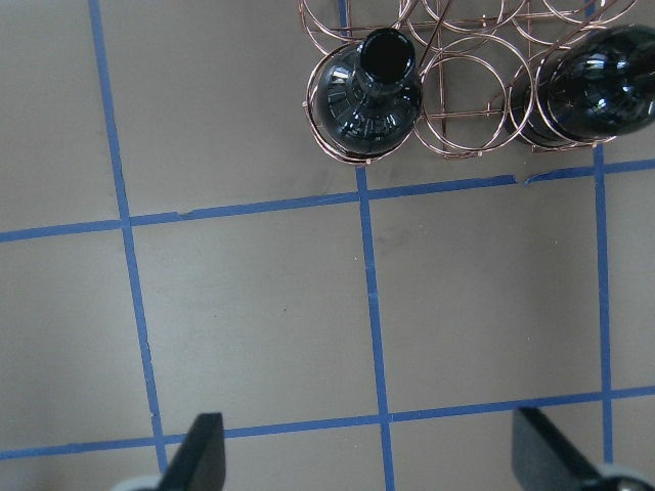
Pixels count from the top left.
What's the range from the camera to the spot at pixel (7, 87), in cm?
46.7 cm
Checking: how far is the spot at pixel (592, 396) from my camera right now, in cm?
50.2 cm
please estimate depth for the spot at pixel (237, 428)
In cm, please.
50.9 cm
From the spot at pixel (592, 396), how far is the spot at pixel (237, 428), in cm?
38.0 cm
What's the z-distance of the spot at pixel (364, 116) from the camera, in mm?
288 mm
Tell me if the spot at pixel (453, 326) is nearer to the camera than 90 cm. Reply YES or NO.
YES
